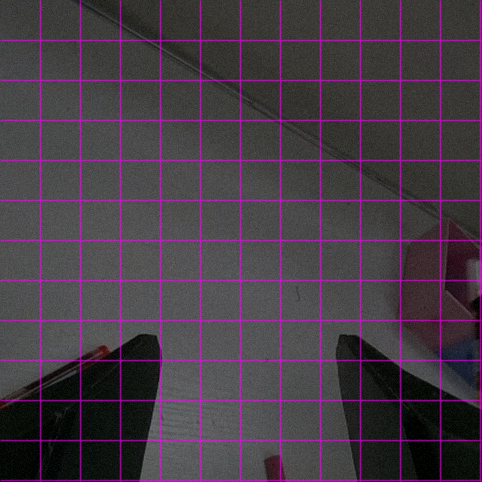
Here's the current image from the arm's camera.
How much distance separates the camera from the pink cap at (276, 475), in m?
Looks like 0.37 m.
